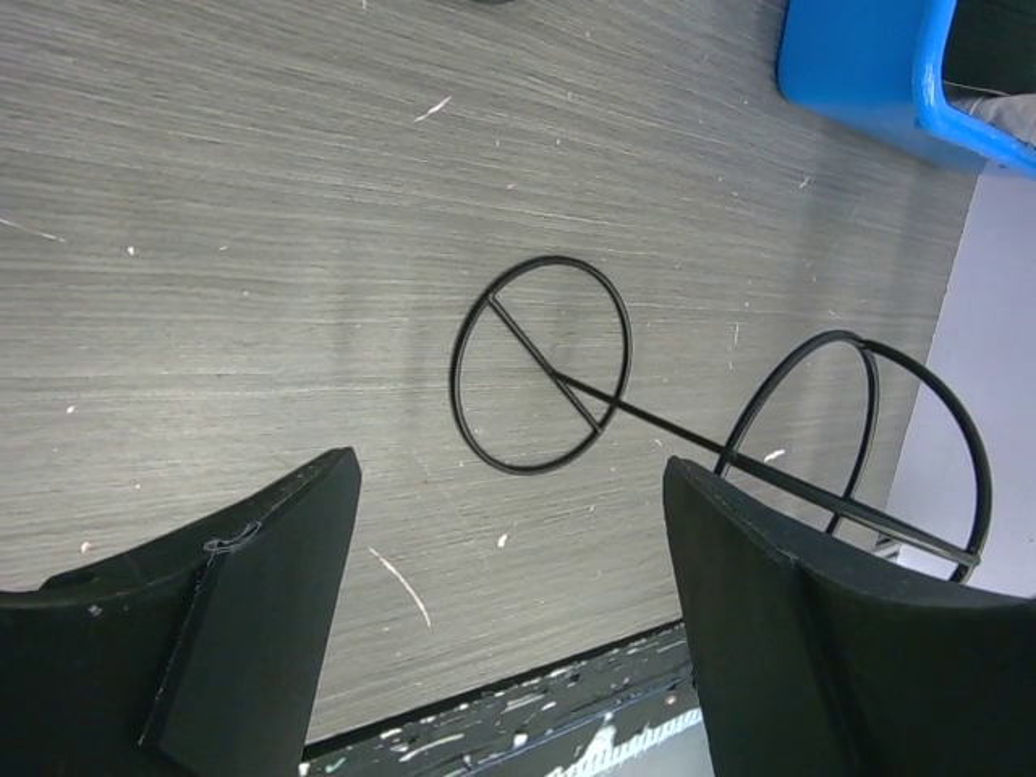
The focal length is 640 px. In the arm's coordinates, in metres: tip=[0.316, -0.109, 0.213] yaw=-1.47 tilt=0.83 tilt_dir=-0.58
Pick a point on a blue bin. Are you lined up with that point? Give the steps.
Blue bin: at (861, 60)
Going straight down, the gripper lands at: (277, 333)
Offset right in the image ≈ 0.352 m
Offset up in the image ≈ 0.156 m
Image right, in the arm's axes = (cos(yaw), sin(yaw)) = (cos(-1.47), sin(-1.47)) = (0.101, -0.995)
Image up, in the arm's axes = (-sin(yaw), cos(yaw)) = (0.995, 0.101)
Move = offset right × image right + offset up × image up = 0.352 × (0.101, -0.995) + 0.156 × (0.995, 0.101) = (0.191, -0.334) m
Target = tip + move = (0.316, -0.109) + (0.191, -0.334) = (0.507, -0.443) m
Length of the move = √(0.191² + (-0.334)²) = 0.385 m
Lined up (within 0.02 m)? 0.385 ≥ 0.02, so no
